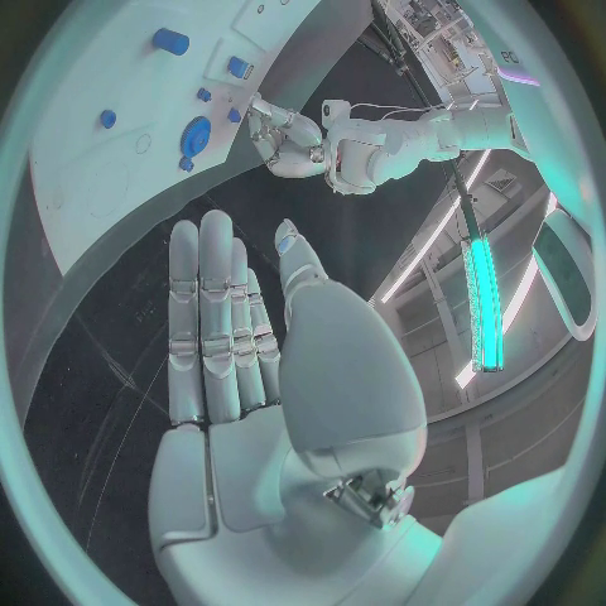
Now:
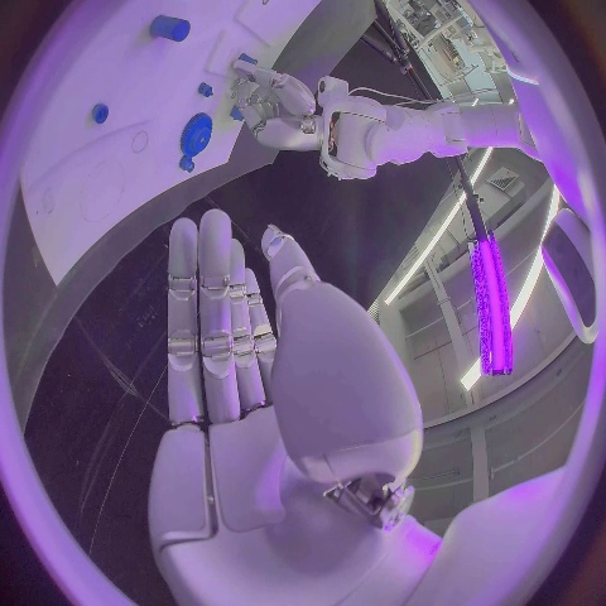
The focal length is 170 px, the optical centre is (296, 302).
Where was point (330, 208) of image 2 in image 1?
[326, 207]
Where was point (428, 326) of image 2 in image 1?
[424, 325]
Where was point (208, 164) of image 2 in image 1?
[207, 164]
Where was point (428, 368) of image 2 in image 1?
[424, 367]
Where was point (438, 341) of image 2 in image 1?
[434, 340]
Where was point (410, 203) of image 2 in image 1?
[406, 203]
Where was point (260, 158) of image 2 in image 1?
[256, 159]
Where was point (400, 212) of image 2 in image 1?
[396, 212]
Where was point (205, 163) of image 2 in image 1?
[203, 163]
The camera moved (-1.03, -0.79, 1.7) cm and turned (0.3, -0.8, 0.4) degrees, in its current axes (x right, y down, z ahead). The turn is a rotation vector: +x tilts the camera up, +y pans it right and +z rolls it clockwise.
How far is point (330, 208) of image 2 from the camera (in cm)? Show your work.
Same point in image 1: (326, 207)
Lens distortion: too large to triangulate
Depth ~ 104.4 cm
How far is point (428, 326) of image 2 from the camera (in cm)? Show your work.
Same point in image 1: (424, 325)
Lens distortion: too large to triangulate
Depth ~ 229.8 cm
